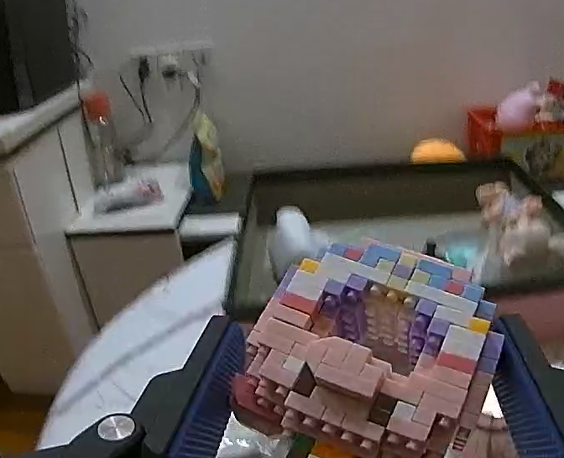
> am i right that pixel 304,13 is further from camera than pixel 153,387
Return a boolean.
true
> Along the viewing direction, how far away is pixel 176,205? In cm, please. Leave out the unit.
129
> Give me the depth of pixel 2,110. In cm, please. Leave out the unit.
114
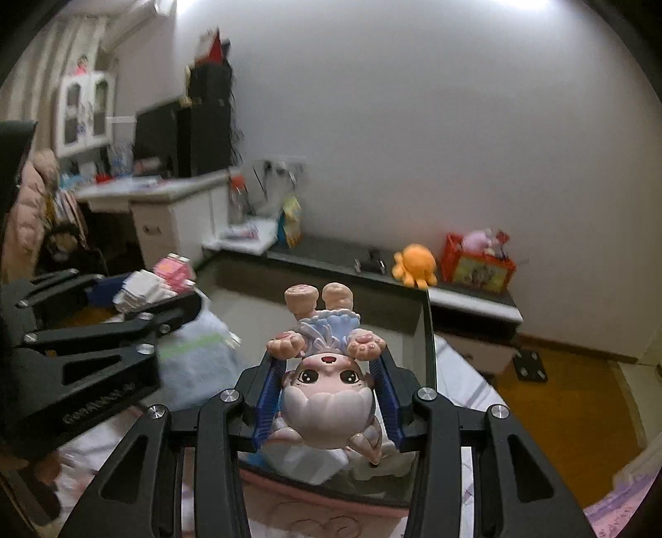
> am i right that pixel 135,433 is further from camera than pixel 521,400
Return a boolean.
false
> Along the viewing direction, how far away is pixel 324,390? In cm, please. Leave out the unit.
9
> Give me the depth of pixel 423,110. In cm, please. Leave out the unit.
88
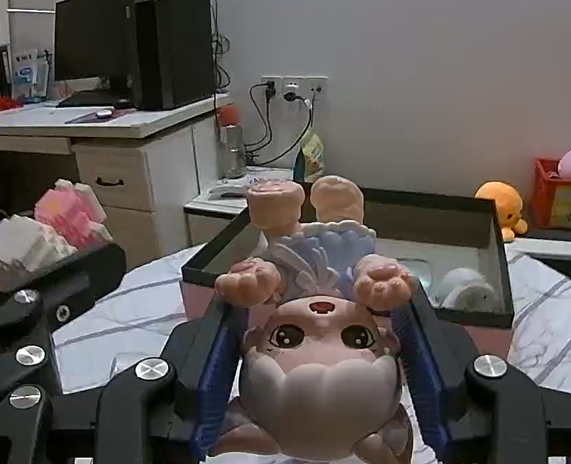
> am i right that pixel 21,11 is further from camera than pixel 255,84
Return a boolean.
true
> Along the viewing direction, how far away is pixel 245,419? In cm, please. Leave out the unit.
9
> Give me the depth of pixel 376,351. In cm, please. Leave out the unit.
9
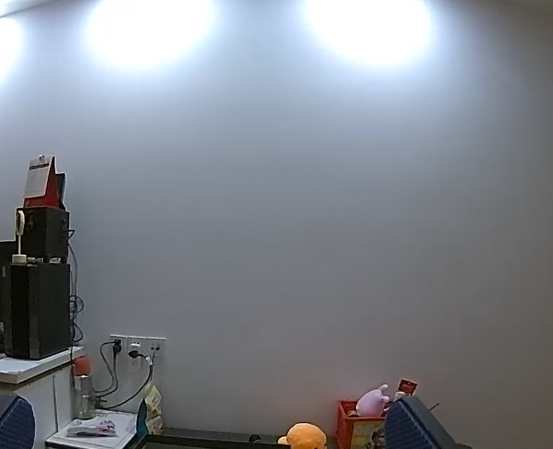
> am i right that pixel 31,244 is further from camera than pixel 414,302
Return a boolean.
false
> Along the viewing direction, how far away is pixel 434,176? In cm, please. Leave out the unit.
175
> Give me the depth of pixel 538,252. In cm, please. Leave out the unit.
172
